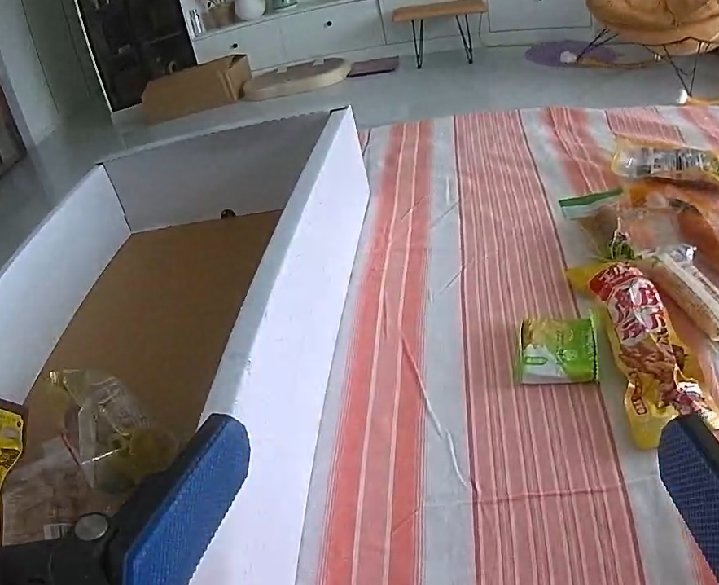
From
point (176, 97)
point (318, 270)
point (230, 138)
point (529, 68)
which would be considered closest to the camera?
point (318, 270)

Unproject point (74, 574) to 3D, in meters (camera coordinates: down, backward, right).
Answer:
(0.043, -0.060, -0.047)

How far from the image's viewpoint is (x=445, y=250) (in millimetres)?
414

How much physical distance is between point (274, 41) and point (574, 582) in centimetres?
300.8

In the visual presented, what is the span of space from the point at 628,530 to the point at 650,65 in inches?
97.78

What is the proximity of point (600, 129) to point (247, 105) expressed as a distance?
7.806ft

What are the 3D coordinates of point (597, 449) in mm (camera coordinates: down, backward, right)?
(90, -248, 130)

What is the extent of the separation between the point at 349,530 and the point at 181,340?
0.723 feet

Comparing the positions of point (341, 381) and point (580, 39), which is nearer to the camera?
point (341, 381)

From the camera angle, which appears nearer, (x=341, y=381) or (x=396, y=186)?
(x=341, y=381)

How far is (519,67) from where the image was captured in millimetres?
2176

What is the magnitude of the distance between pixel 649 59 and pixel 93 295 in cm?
250.8

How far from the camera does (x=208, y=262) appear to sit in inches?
18.70

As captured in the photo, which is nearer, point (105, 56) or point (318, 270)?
point (318, 270)

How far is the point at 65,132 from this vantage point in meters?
3.45

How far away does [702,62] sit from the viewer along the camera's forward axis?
1916 millimetres

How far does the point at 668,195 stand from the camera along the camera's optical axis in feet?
1.29

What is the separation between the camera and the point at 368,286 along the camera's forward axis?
402mm

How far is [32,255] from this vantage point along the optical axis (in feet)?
1.40

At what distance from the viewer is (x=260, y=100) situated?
100.97 inches

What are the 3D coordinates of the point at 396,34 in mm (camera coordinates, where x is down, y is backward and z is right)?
(-1419, -2514, 163)

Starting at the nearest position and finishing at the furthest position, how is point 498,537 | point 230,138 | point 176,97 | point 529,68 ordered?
point 498,537 → point 230,138 → point 529,68 → point 176,97

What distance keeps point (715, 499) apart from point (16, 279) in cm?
52.2
